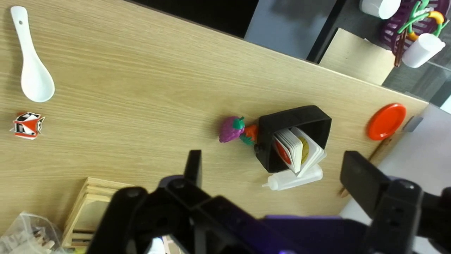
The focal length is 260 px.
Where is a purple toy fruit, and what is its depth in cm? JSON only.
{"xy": [232, 129], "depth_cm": 57.6}
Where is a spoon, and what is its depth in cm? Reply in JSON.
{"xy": [36, 81], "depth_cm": 41.3}
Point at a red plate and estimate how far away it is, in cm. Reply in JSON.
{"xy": [387, 119], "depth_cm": 80.9}
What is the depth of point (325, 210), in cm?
102.6
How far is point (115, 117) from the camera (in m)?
0.510
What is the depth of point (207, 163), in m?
0.664
